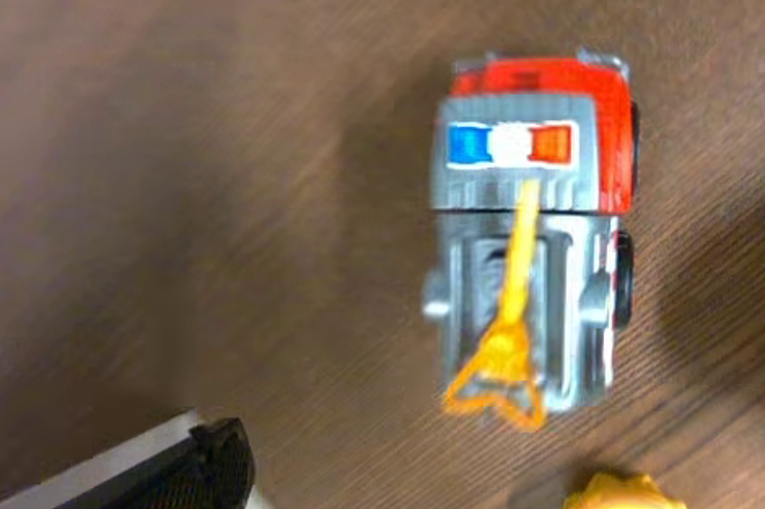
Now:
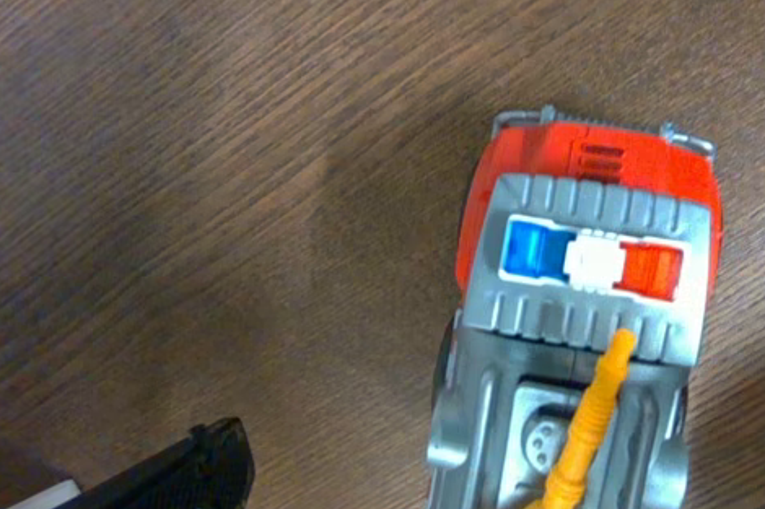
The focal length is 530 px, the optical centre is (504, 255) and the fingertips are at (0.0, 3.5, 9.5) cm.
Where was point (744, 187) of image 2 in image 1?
[670, 95]
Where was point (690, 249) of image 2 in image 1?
[578, 125]
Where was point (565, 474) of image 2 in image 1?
[512, 291]
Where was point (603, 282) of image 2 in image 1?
[519, 158]
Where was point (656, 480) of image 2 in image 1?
[588, 299]
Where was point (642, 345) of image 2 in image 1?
[557, 200]
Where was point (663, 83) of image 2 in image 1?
[591, 22]
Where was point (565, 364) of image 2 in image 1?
[506, 223]
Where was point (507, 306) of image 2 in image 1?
[461, 190]
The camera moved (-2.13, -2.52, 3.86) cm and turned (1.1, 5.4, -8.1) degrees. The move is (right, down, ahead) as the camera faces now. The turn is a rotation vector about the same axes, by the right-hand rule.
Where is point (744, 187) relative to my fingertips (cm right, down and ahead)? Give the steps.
In image 1: (670, 95)
Lens distortion: small
With the camera's turn undone = (670, 95) rotated by (-1.1, -5.4, 8.1) degrees = (635, 131)
Parallax in x = 635 - 744 = -109 px
Pixels from centre = 635 - 504 = 131 px
Depth = (focal length * move right - pixels from centre * move ahead) / parallax = (530 * (-2.13) - 131 * 3.86) / (-109) = (-1128.9 - 505.66) / (-109) = -1634.56 / (-109) = 15.0 cm
Right of the camera = (x - centre x) * depth / focal length = (744 - 504) * 15.0 / 530 = 6.8 cm
Down from the camera = (y - centre y) * depth / focal length = (187 - 255) * 15.0 / 530 = -1.9 cm
Offset = (right, down, depth) - fingertips = (6.8, -1.9, 15.0) - (0.0, 3.5, 9.5) = (6.8, -5.4, 5.5) cm
Between the fingers? no
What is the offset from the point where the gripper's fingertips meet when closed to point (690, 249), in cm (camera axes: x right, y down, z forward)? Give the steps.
In image 1: (578, 125)
Lens distortion: small
With the camera's turn undone = (578, 125) rotated by (-1.1, -5.4, 8.1) degrees = (544, 145)
Parallax in x = 544 - 690 = -146 px
Pixels from centre = 544 - 504 = 40 px
Depth = (focal length * move right - pixels from centre * move ahead) / parallax = (530 * (-2.13) - 40 * 3.86) / (-146) = (-1128.9 - 154.4) / (-146) = -1283.3 / (-146) = 8.8 cm
Right of the camera = (x - centre x) * depth / focal length = (690 - 504) * 8.8 / 530 = 3.1 cm
Down from the camera = (y - centre y) * depth / focal length = (249 - 255) * 8.8 / 530 = -0.1 cm
Offset = (right, down, depth) - fingertips = (3.1, -0.1, 8.8) - (0.0, 3.5, 9.5) = (3.1, -3.6, -0.7) cm
Between the fingers? no
